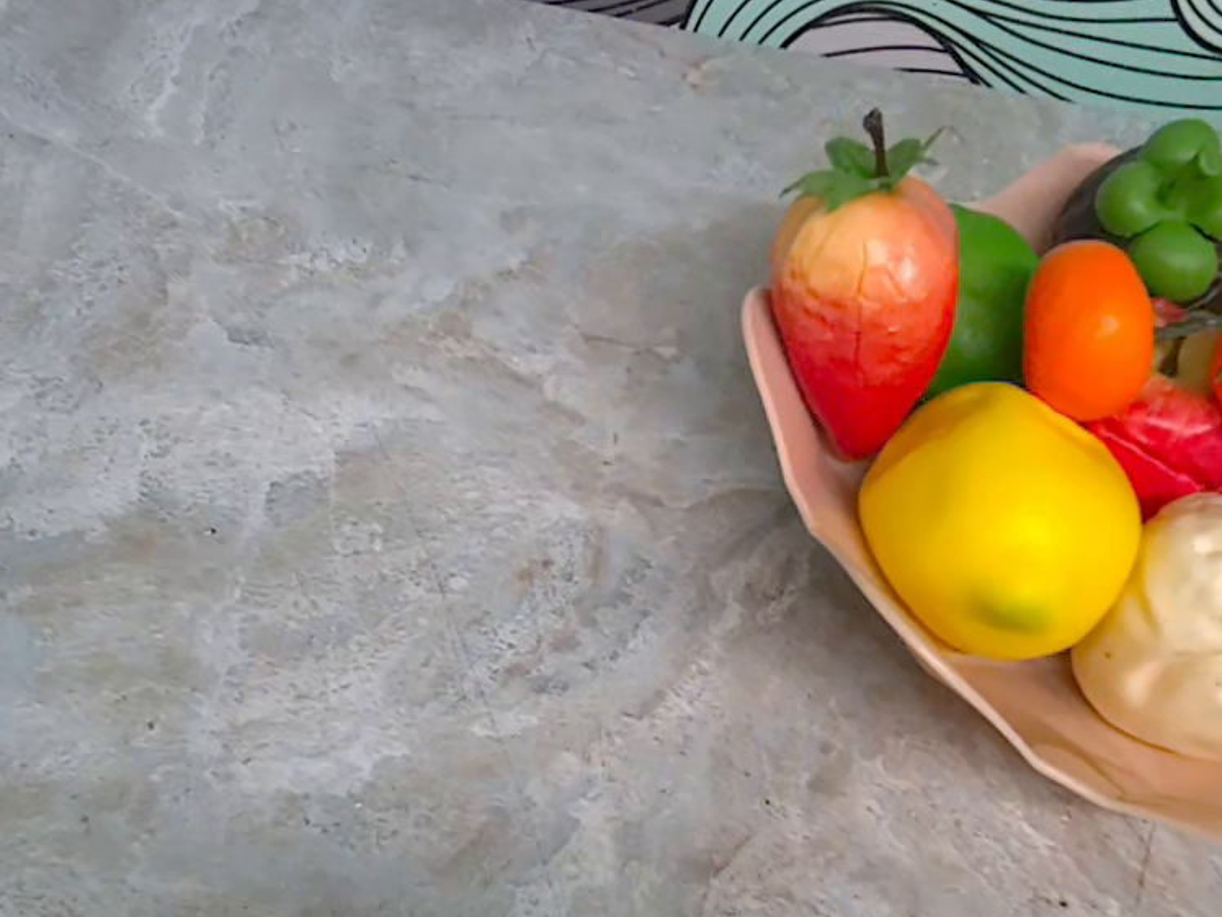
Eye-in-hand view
1. Which image direction, left or right, takes a centred tool toward the red fruit near (866, 247)?
right
2. If the camera were level and pointing due north, would the big yellow fruit near (997, 505) be toward the west or east?
east
3. Reading the picture as a north-up map, is the big yellow fruit near (997, 505) further south than the red fruit near (866, 247)?
yes
